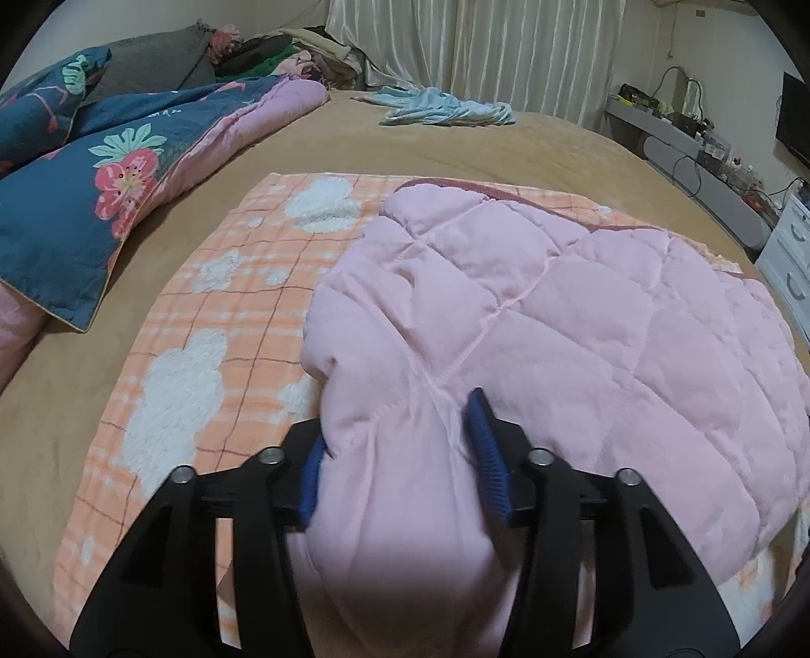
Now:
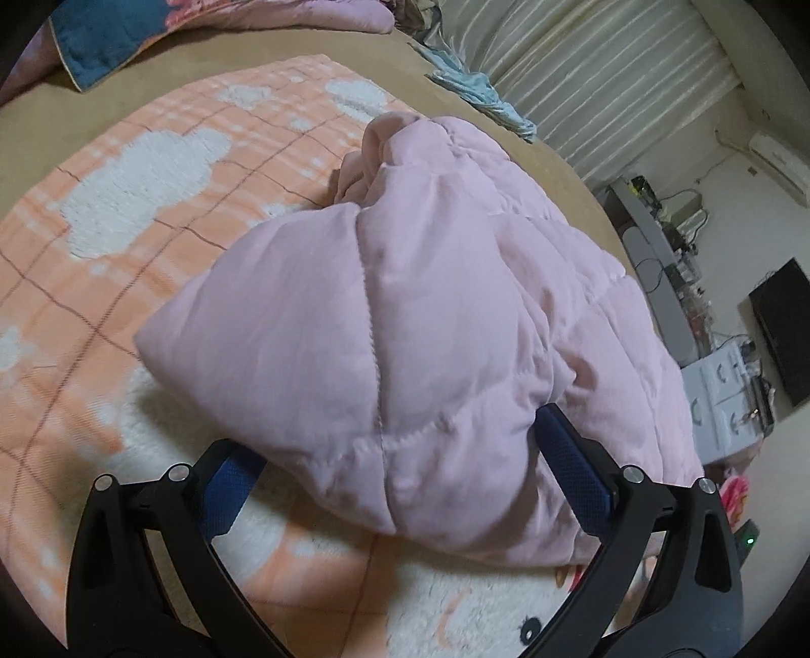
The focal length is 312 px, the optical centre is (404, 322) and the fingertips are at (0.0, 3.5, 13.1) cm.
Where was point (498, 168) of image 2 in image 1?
[472, 242]
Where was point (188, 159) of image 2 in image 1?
[198, 372]
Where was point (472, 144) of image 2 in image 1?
[433, 219]
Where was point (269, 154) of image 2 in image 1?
[261, 331]
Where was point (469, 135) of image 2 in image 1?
[425, 209]
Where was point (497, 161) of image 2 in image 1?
[469, 227]
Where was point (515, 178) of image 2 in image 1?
[496, 240]
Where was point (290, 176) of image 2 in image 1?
[287, 346]
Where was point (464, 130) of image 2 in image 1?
[417, 207]
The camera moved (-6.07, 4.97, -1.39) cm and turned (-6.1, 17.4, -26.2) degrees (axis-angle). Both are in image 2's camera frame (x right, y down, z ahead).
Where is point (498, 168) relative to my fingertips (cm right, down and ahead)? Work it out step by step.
Match in image 1: (472, 242)
Lens distortion: too large to triangulate
Estimated depth: about 19.6 cm
Right of the camera: about 6.7 cm
Down from the camera: about -11.0 cm
Offset = (right, down, depth) - fingertips = (6.7, -11.0, 19.6) - (0.0, 3.5, 13.1) = (6.7, -14.5, 6.5) cm
Would the fingertips close on that exact spot? no
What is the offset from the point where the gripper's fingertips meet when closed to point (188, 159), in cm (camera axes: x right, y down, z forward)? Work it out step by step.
Match in image 1: (198, 372)
Lens distortion: noticeable, but triangulation still works here
Without the rotation = (198, 372) rotated by (6.1, -17.4, 26.2) degrees = (29, 196)
Disparity in x = 29 - 188 = -159 px
Pixels from centre = 29 - 404 = -375 px
Depth = (focal length * move right - pixels from centre * move ahead) / disparity = (312 * (-6.07) - (-375) * (-1.39)) / (-159) = (-1893.84 - 521.25) / (-159) = -2415.09 / (-159) = 15.2 cm
Right of the camera: about -14.7 cm
Down from the camera: about -11.1 cm
Offset = (right, down, depth) - fingertips = (-14.7, -11.1, 15.2) - (0.0, 3.5, 13.1) = (-14.7, -14.6, 2.1) cm
Would the fingertips close on that exact spot? no
